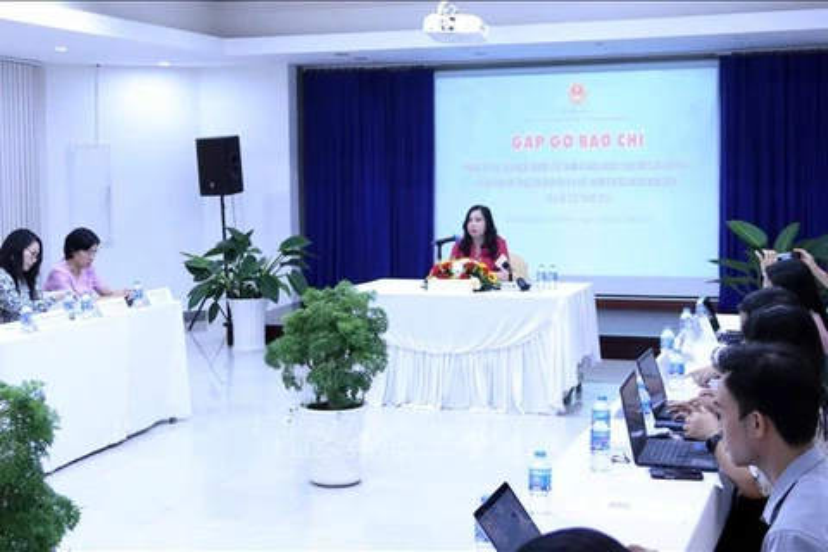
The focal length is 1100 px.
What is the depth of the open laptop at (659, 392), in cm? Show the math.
Opposite edges: (644, 352), (676, 430)
Actual size ≈ 30.3 cm
Size in pixels = √((676 − 644)² + (430 − 352)²) = 84 px
Depth = focal length × actual size ÷ size in pixels = 1100 × 30.3 ÷ 84 = 396.8 cm
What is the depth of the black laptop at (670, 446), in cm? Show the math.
Opposite edges: (627, 377), (716, 471)
Actual size ≈ 38.8 cm
Size in pixels = √((716 − 627)² + (471 − 377)²) = 129 px
Depth = focal length × actual size ÷ size in pixels = 1100 × 38.8 ÷ 129 = 330.9 cm
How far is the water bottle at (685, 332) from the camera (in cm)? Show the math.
Opposite edges: (690, 309), (683, 352)
Actual size ≈ 22.3 cm
Size in pixels = √((690 − 683)² + (352 − 309)²) = 44 px
Depth = focal length × actual size ÷ size in pixels = 1100 × 22.3 ÷ 44 = 557.5 cm
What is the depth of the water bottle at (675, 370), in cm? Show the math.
Opposite edges: (677, 349), (677, 391)
Actual size ≈ 17.6 cm
Size in pixels = 391 − 349 = 42 px
Depth = focal length × actual size ÷ size in pixels = 1100 × 17.6 ÷ 42 = 461.0 cm
